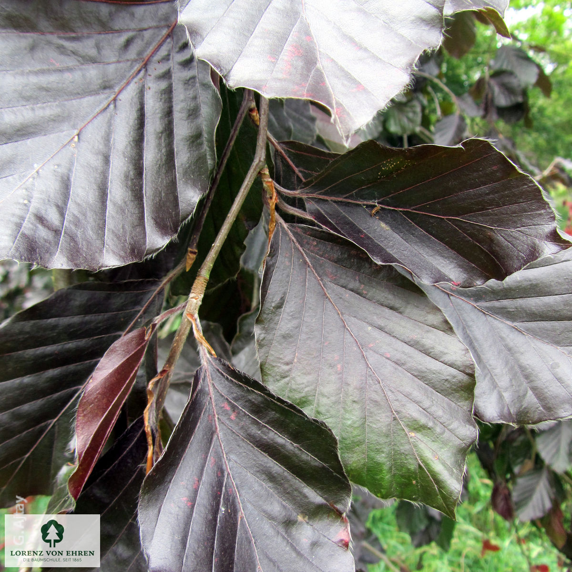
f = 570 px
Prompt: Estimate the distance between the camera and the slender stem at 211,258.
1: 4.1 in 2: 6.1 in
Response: 2: 6.1 in

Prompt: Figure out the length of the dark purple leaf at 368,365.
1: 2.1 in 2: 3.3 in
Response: 2: 3.3 in

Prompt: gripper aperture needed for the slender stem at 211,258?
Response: 0.1 in.

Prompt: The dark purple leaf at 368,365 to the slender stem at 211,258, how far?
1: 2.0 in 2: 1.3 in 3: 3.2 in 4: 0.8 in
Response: 1: 2.0 in

